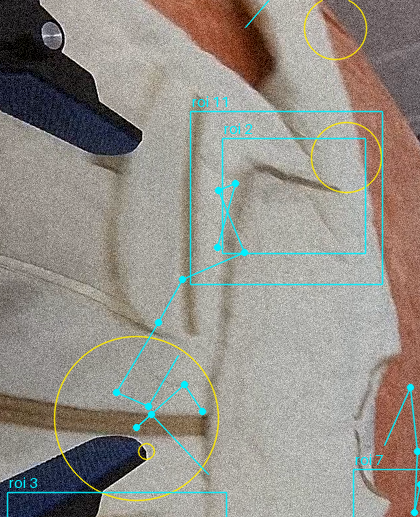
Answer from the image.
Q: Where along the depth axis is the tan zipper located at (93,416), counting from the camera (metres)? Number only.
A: 0.17
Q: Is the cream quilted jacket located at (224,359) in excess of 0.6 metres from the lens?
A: No.
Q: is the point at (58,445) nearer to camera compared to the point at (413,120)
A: Yes.
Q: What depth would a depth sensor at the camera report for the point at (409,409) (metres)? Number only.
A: 0.55
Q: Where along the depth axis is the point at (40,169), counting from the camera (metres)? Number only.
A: 0.17
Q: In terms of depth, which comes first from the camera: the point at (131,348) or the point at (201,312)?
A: point at (131,348)
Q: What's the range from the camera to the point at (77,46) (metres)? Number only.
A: 0.18
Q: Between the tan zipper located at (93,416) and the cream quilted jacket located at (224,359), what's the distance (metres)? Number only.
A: 0.10
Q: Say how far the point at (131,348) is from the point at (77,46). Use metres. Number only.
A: 0.16
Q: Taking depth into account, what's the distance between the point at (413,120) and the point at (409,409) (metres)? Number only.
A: 1.40
